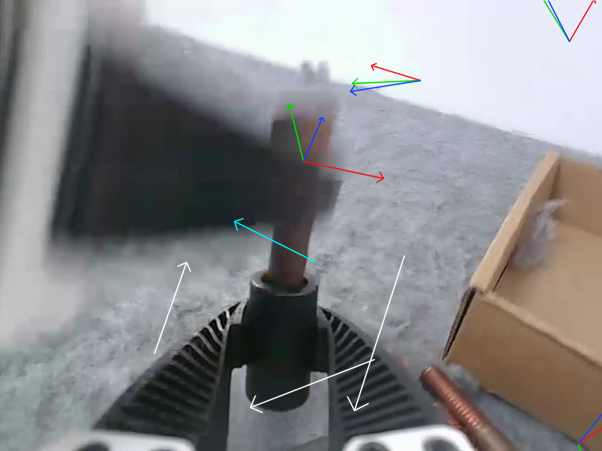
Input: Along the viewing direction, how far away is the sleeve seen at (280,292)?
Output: around 0.111 metres
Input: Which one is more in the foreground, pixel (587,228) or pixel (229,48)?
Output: pixel (587,228)
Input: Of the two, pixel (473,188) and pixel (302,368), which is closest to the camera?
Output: pixel (302,368)
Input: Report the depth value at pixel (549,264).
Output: around 0.247 metres
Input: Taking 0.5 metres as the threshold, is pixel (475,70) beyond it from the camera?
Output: no
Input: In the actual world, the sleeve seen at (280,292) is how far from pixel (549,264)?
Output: around 0.202 metres
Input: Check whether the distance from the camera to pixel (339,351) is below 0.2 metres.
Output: yes
